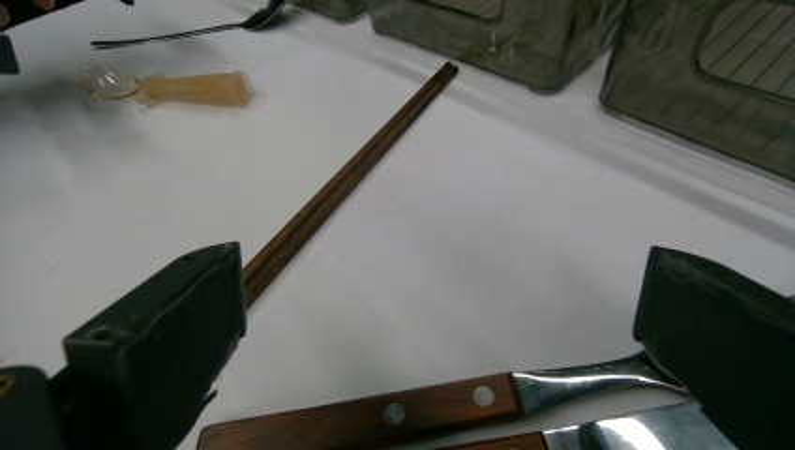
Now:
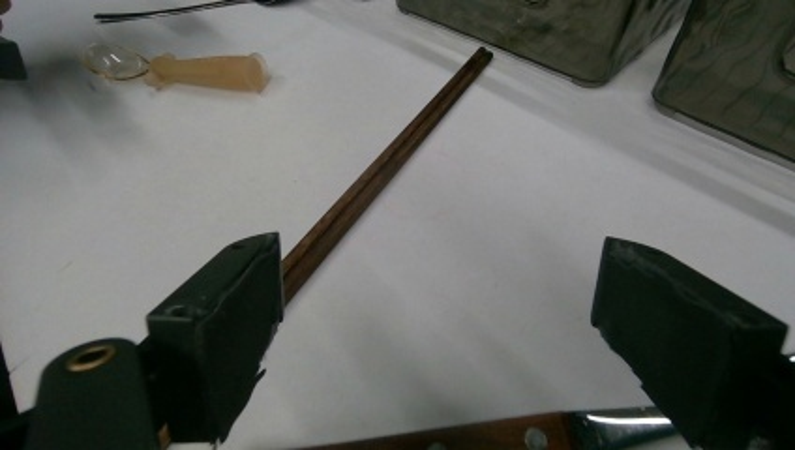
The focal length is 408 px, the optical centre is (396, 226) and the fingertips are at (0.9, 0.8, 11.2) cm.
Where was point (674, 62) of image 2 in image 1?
[614, 70]
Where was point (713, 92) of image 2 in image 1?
[651, 96]
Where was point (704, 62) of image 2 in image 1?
[641, 70]
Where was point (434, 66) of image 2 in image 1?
[404, 80]
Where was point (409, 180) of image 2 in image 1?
[379, 179]
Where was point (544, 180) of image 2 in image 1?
[502, 176]
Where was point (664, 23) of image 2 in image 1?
[611, 36]
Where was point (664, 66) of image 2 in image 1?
[606, 74]
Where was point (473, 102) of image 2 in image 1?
[439, 109]
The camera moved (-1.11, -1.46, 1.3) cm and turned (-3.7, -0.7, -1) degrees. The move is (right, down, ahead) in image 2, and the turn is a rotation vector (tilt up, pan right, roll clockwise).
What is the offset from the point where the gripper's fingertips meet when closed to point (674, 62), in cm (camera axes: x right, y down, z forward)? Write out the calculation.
Same point in image 1: (614, 70)
Lens distortion: small
Without the rotation = (614, 70) rotated by (3.7, 0.7, 1) degrees = (630, 42)
Disparity in x = 630 - 674 = -44 px
Pixels from centre = 630 - 396 = 234 px
Depth = (focal length × move right - pixels from centre × move ahead) / disparity = (408 × (-1.11) - 234 × 1.3) / (-44) = (-452.88 - 304.2) / (-44) = -757.08 / (-44) = 17.2 cm
Right of the camera ≈ 11.9 cm
Down from the camera ≈ -7.0 cm
Offset = (right, down, depth) - fingertips = (11.9, -7.0, 17.2) - (0.9, 0.8, 11.2) = (11.0, -7.8, 6.0) cm
Between the fingers? no
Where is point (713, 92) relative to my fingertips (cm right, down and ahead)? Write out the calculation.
Same point in image 1: (651, 96)
Lens distortion: small
Without the rotation = (651, 96) rotated by (3.7, 0.7, 1) degrees = (666, 70)
Disparity in x = 666 - 713 = -47 px
Pixels from centre = 666 - 396 = 270 px
Depth = (focal length × move right - pixels from centre × move ahead) / disparity = (408 × (-1.11) - 270 × 1.3) / (-47) = (-452.88 - 351) / (-47) = -803.88 / (-47) = 17.1 cm
Right of the camera ≈ 13.5 cm
Down from the camera ≈ -5.7 cm
Offset = (right, down, depth) - fingertips = (13.5, -5.7, 17.1) - (0.9, 0.8, 11.2) = (12.6, -6.5, 5.9) cm
Between the fingers? no
